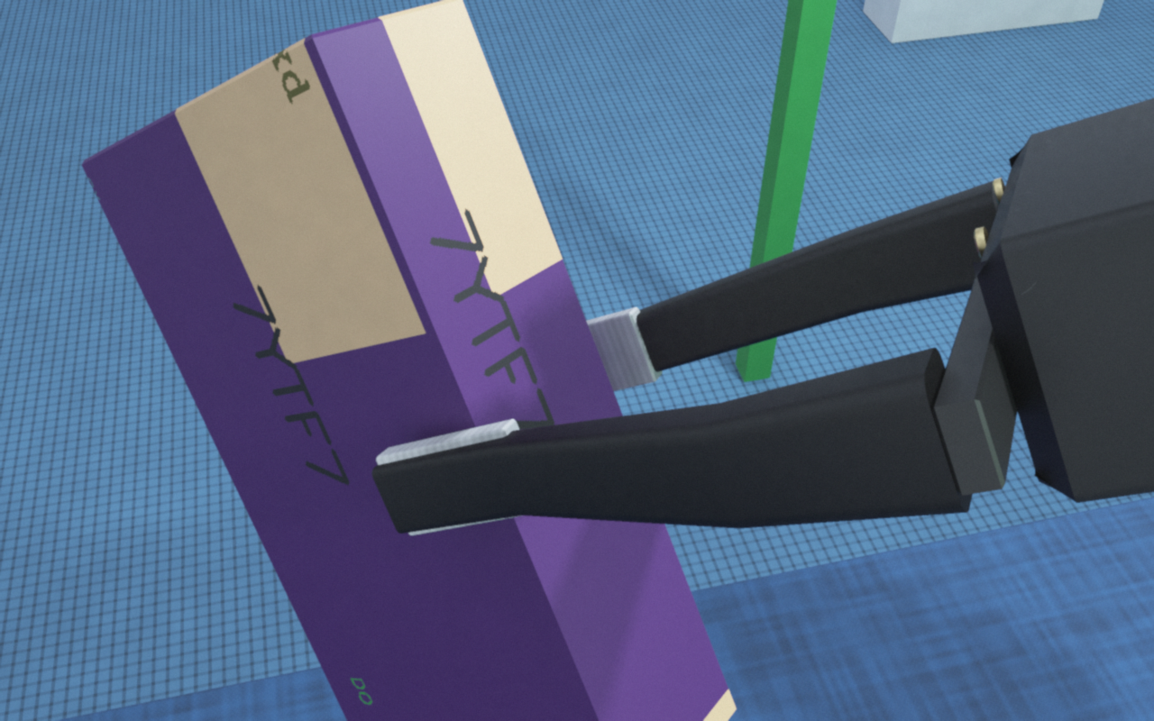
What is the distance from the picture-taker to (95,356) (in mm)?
1778

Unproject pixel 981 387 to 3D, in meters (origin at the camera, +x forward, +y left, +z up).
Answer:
(0.144, -0.052, -0.004)

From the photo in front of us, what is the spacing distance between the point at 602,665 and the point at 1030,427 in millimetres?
103

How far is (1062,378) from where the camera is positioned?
0.505 ft

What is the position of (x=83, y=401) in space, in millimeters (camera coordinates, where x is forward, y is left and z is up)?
(1707, 747, -62)

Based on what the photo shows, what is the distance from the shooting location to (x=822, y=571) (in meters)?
0.50

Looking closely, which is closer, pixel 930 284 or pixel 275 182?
pixel 275 182

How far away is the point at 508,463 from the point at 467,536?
1.39 inches

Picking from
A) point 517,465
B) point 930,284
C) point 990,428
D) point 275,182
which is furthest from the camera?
point 930,284

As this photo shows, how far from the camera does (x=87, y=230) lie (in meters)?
2.01

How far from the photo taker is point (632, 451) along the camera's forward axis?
173 millimetres

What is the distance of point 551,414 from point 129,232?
0.350 ft

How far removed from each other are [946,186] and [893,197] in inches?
4.46

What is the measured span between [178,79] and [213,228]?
7.729 ft

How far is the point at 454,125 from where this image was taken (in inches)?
8.52

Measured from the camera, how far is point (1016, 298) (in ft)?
0.50

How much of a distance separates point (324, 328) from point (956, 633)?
351mm

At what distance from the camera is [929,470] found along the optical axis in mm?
146

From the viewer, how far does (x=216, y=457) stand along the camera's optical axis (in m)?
1.63

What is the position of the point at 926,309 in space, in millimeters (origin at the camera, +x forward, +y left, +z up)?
(1872, -580, 85)

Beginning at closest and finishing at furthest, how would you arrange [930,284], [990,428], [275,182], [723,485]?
[990,428] → [723,485] → [275,182] → [930,284]

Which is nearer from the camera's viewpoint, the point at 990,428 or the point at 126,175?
the point at 990,428
